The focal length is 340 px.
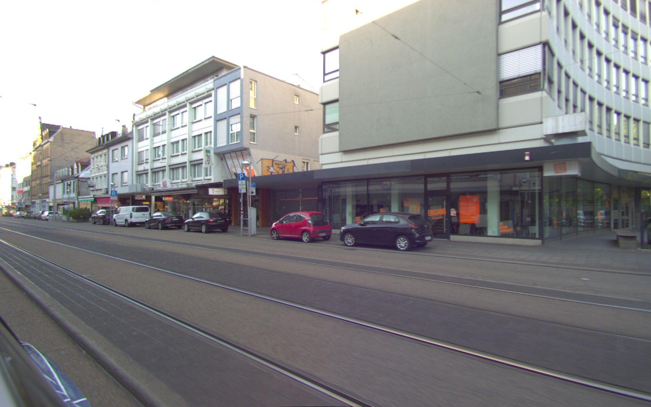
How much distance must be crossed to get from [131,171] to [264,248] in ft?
118

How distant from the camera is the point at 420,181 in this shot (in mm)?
20500

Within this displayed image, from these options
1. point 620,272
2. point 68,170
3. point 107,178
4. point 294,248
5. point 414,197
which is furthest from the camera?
point 68,170

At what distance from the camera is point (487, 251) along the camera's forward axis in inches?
490

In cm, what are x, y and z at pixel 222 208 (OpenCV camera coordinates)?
(-1027, 64, 3550)

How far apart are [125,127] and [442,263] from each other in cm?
4686

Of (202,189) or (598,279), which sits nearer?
(598,279)

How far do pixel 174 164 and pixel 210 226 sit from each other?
52.4 feet

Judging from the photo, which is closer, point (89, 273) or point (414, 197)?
point (89, 273)

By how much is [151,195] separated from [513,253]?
37682 mm

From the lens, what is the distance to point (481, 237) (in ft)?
49.8

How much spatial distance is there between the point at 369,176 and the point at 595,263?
36.9 ft

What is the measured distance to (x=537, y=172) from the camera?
49.8 ft

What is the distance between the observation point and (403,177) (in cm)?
1771

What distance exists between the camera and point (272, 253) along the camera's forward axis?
12126 mm

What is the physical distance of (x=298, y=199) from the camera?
2662 cm

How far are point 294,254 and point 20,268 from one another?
7293mm

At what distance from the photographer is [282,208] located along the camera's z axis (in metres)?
27.4

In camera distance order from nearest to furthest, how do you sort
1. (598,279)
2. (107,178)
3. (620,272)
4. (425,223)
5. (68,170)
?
(598,279), (620,272), (425,223), (107,178), (68,170)

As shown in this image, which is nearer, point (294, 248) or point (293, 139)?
point (294, 248)

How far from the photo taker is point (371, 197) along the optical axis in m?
23.1

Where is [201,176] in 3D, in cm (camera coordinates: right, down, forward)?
(-1129, -234, 3211)

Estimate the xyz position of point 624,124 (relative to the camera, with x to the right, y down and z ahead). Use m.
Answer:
(21.18, -5.24, 23.55)
